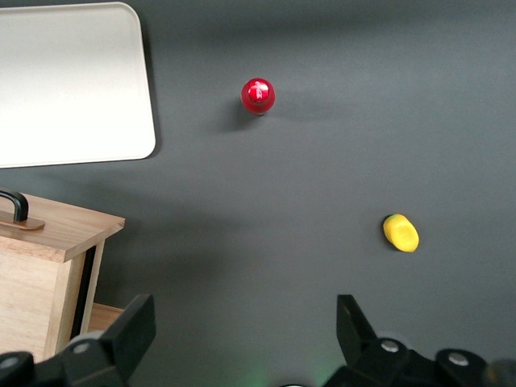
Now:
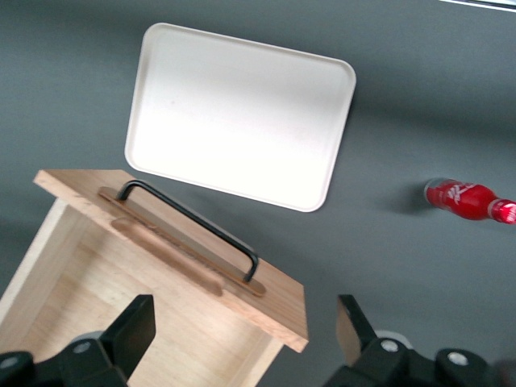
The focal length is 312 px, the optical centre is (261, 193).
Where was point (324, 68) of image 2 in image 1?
[108, 15]
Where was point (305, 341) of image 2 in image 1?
[64, 251]
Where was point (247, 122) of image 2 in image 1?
[59, 91]
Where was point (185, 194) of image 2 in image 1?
[32, 179]
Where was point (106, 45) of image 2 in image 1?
out of view
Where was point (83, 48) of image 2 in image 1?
out of view
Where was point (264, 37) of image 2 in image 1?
[38, 0]
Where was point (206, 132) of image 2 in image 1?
[25, 113]
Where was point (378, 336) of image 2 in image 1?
on the gripper
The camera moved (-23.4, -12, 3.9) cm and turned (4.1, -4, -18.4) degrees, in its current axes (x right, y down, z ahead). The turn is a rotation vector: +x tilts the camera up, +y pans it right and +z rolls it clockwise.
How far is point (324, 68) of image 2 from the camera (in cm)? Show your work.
In image 1: (108, 15)
Lens distortion: small
Corrected for the turn = (108, 15) rotated by (-4.1, 4, 18.4) degrees = (195, 14)
Disparity in x = 195 − 324 = -129 px
Pixels from centre = 195 − 261 = -66 px
Depth = (focal length × move right − pixels from centre × move ahead) ÷ disparity = (312 × (-23.4) − (-66) × 3.9) ÷ (-129) = (-7300.8 − (-257.4)) ÷ (-129) = -7043.4 ÷ (-129) = 54.6 cm
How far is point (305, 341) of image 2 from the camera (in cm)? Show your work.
In image 1: (64, 251)
Lens distortion: small
Corrected for the turn = (64, 251) rotated by (-4.1, 4, 18.4) degrees = (80, 211)
Disparity in x = 80 − 305 = -225 px
Pixels from centre = 80 − 261 = -181 px
Depth = (focal length × move right − pixels from centre × move ahead) ÷ disparity = (312 × (-23.4) − (-181) × 3.9) ÷ (-225) = (-7300.8 − (-705.9)) ÷ (-225) = -6594.9 ÷ (-225) = 29.3 cm
